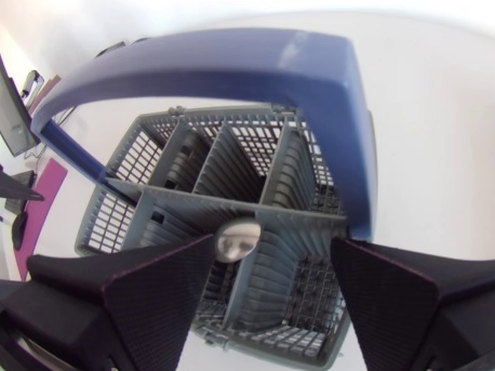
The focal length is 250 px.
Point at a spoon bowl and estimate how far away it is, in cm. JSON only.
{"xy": [235, 239], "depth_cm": 14.5}
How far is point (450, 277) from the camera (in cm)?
4.1
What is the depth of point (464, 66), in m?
0.288
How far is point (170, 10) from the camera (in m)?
0.605
